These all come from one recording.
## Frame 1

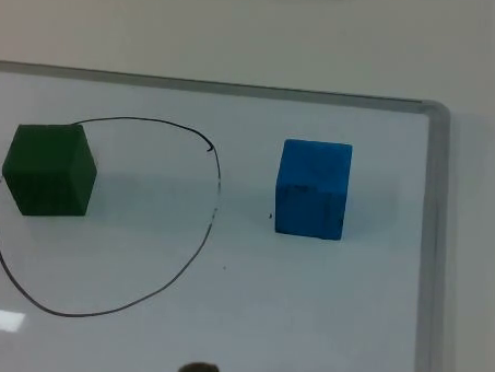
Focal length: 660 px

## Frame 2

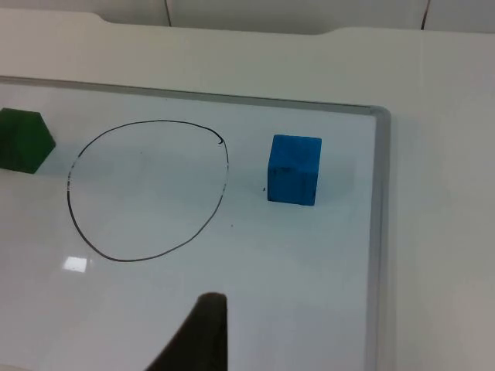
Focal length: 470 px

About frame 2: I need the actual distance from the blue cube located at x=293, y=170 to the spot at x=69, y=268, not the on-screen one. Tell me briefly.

Roughly 23.0 cm in a straight line.

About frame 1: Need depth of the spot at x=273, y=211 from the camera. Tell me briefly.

It's 49.9 cm away.

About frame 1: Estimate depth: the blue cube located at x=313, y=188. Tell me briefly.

I'd estimate 44.2 cm.

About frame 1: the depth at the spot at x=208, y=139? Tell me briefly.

56.1 cm, roughly.

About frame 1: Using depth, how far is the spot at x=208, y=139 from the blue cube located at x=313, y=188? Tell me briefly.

Just about 14.7 cm.

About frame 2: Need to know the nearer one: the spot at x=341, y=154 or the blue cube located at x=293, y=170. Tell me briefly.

The blue cube located at x=293, y=170 is nearer the lens.

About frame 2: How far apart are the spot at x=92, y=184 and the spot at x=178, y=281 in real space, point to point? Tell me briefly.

That's roughly 16.4 cm.

